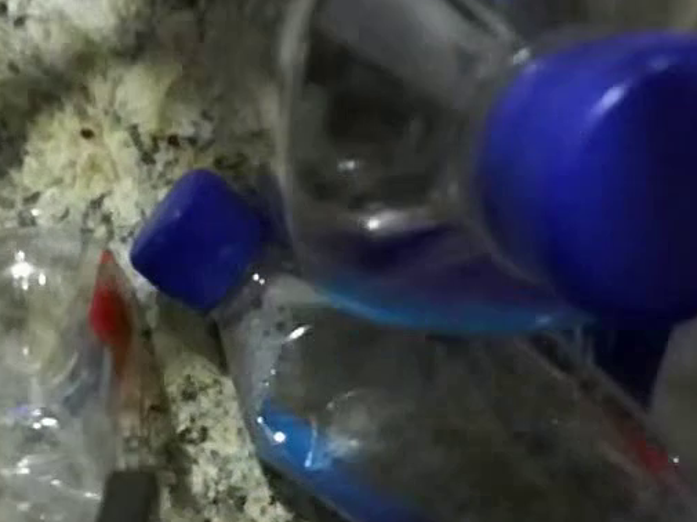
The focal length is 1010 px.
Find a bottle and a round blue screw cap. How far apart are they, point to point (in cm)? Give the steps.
Bottle: at (540, 170), depth ≈ 10.4 cm
Round blue screw cap: at (643, 163), depth ≈ 10.1 cm
Offset across the image ≈ 0.9 cm
Depth offset = 10.4 − 10.1 = 0.3 cm
Total distance = √(offset across the image² + depth offset²) = √(0.9² + 0.3²) = 0.9 cm
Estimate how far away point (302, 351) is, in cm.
23.6
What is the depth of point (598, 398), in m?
0.28
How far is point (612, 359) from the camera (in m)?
0.17
